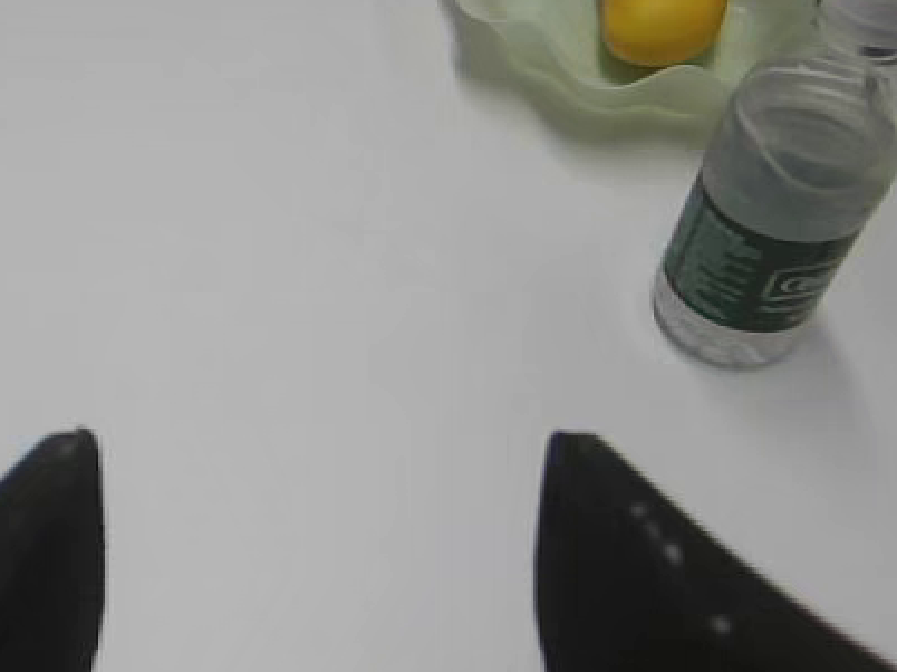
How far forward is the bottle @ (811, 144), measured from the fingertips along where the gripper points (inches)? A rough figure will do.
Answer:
9 inches
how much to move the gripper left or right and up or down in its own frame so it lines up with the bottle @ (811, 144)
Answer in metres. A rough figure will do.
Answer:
0.16 metres right, 0.03 metres down
